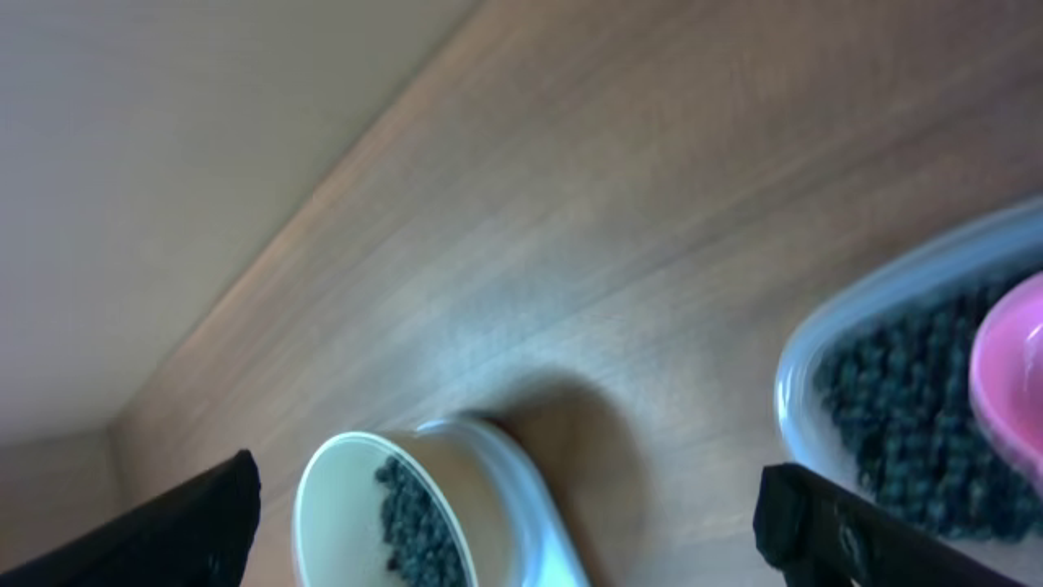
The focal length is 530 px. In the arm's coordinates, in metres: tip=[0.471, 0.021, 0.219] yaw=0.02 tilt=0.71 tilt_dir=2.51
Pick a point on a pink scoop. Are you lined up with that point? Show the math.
Pink scoop: at (1007, 341)
Where the gripper would land, going straight down: (759, 352)
Error right in the image ≈ 0.091 m
Error up in the image ≈ 0.017 m
Image right, in the arm's axes = (cos(yaw), sin(yaw)) = (cos(0.02), sin(0.02)) = (1.000, 0.020)
Image up, in the arm's axes = (-sin(yaw), cos(yaw)) = (-0.020, 1.000)
Move = error right × image right + error up × image up = 0.091 × (1.000, 0.020) + 0.017 × (-0.020, 1.000) = (0.091, 0.019) m
Target = tip + move = (0.471, 0.021) + (0.091, 0.019) = (0.562, 0.040) m
Distance to move = √(0.091² + 0.019²) = 0.093 m
Lined up (within 0.02 m)? 0.093 ≥ 0.02, so no
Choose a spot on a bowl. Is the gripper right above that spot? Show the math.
Bowl: at (343, 553)
Where the gripper would land, going straight down: (759, 352)
Error right in the image ≈ -0.262 m
Error up in the image ≈ -0.159 m
Image right, in the arm's axes = (cos(yaw), sin(yaw)) = (cos(0.02), sin(0.02)) = (1.000, 0.020)
Image up, in the arm's axes = (-sin(yaw), cos(yaw)) = (-0.020, 1.000)
Move = error right × image right + error up × image up = -0.262 × (1.000, 0.020) + (-0.159) × (-0.020, 1.000) = (-0.259, -0.164) m
Target = tip + move = (0.471, 0.021) + (-0.259, -0.164) = (0.212, -0.143) m
Distance to move = √((-0.259)² + (-0.164)²) = 0.307 m
Lined up (within 0.02 m)? 0.307 ≥ 0.02, so no
